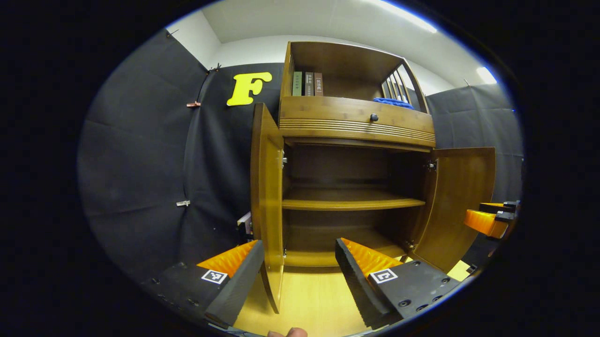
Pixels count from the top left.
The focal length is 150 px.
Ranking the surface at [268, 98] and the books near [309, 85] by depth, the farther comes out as the surface at [268, 98].
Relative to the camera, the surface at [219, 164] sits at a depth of 844 millimetres.
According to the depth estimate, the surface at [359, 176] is 750 millimetres from the camera.
